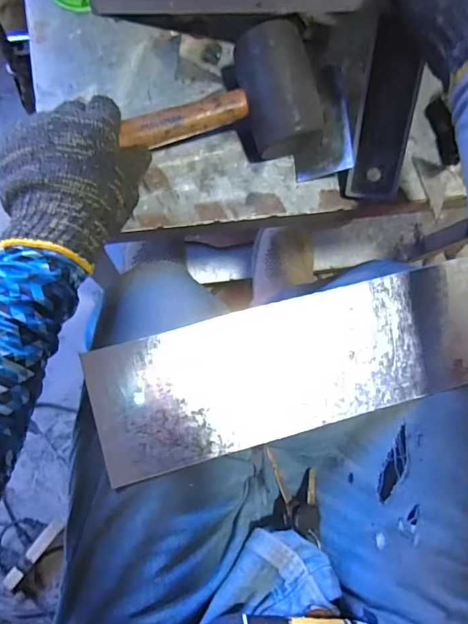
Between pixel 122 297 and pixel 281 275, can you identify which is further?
pixel 281 275

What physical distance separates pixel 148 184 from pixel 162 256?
1.088ft

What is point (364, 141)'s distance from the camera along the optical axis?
408mm

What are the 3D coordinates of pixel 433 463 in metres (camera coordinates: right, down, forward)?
(0.160, 0.122, 0.367)

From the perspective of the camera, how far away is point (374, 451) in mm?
380

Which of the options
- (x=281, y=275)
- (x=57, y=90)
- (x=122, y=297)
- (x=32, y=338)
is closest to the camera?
(x=32, y=338)

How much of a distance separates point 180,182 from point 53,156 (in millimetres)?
133

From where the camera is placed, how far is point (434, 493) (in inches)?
14.50

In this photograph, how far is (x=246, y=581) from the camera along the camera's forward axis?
0.354 metres

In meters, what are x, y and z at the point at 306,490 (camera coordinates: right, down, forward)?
(0.067, 0.166, 0.416)

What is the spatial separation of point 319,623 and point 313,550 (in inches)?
1.98

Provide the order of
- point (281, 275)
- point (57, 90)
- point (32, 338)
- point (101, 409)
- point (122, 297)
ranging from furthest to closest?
point (281, 275)
point (57, 90)
point (122, 297)
point (101, 409)
point (32, 338)

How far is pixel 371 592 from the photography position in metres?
0.371

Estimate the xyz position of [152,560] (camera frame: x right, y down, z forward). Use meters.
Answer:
(-0.062, 0.188, 0.331)

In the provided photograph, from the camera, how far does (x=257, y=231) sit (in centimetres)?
79.4

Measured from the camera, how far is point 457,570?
1.224 ft

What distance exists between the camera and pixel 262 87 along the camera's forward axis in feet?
1.261

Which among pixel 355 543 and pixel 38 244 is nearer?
pixel 38 244

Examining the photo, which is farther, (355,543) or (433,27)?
(355,543)

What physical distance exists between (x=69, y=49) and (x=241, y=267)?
0.472m

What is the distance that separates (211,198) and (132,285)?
12.1cm

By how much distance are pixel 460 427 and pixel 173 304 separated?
0.834ft

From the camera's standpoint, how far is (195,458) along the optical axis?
334mm
